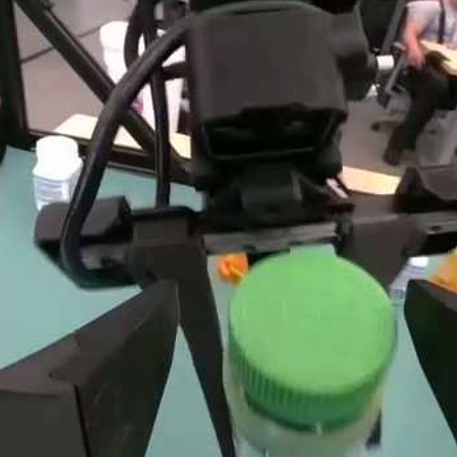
Suppose a pointer is wrongly resting on the bottle located at (57,168) instead of the green cap located at (314,326). To fix it, should it slide right or left in the picture?
Right.
Which of the green cap located at (314,326) or the bottle located at (57,168) would a right-to-left scan of the image pass over second?
The bottle.
Would the bottle located at (57,168) lead if the green cap located at (314,326) and the bottle located at (57,168) got reeled in toward the camera together?
No.
